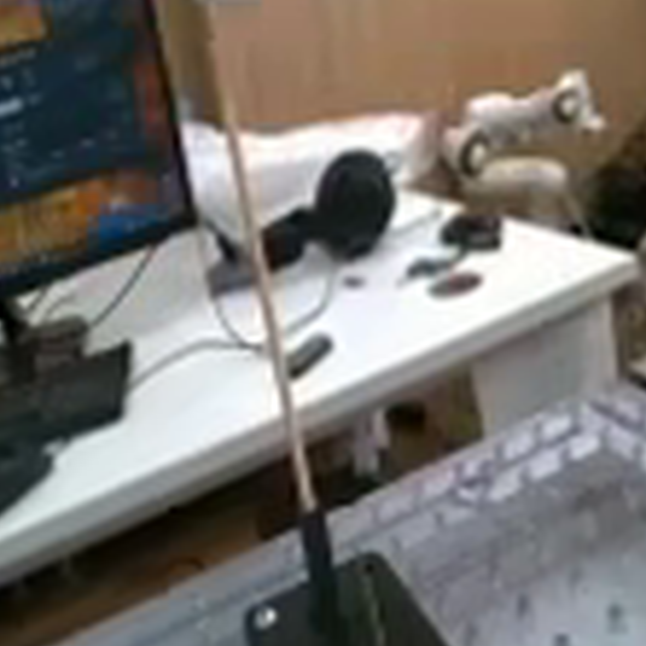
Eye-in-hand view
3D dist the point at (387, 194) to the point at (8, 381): 49.8cm
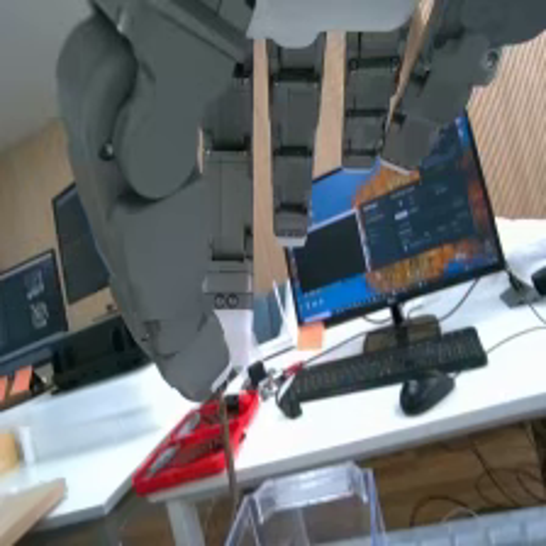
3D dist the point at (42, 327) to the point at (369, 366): 124.2cm
